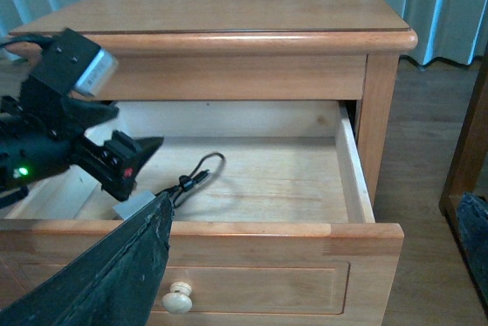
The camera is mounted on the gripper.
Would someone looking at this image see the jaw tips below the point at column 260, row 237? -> No.
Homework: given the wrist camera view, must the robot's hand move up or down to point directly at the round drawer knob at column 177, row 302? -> Down.
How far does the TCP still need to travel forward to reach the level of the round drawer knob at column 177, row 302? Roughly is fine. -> ~10 cm.
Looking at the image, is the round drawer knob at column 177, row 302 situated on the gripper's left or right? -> Left.
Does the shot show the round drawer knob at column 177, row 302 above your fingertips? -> No.
